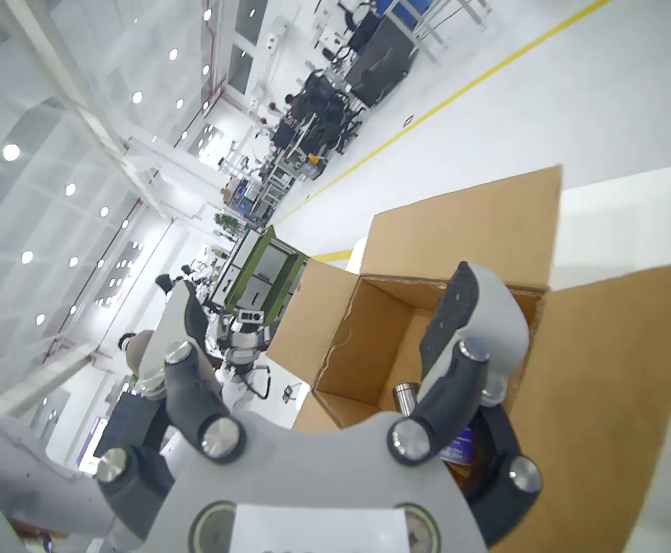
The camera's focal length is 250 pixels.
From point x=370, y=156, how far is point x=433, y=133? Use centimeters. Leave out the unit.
104

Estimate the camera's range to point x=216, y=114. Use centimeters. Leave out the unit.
580

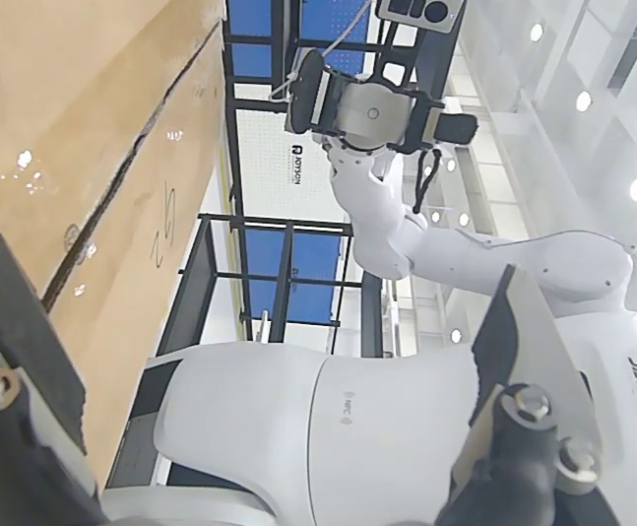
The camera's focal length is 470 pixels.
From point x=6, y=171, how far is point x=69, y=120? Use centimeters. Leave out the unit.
3

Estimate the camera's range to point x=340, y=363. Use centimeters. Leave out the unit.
59

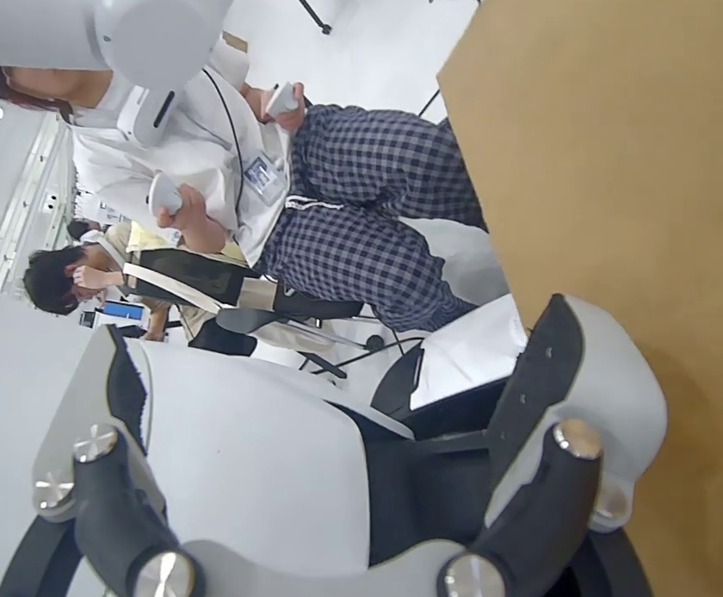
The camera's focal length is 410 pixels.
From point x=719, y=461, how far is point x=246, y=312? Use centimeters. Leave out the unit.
83

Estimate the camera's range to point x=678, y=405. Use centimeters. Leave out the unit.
10

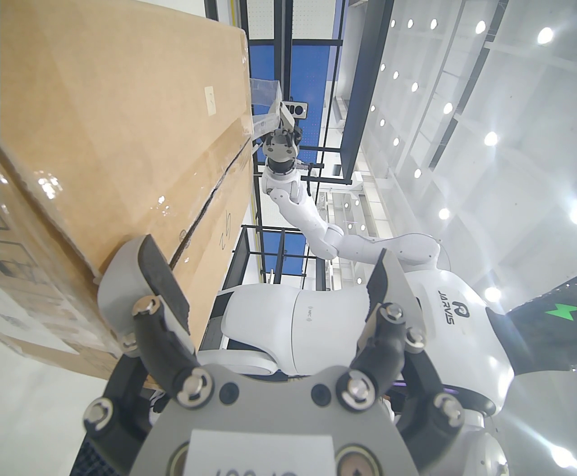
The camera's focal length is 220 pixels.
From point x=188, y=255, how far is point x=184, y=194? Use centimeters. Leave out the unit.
4

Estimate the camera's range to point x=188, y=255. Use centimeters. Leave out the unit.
16

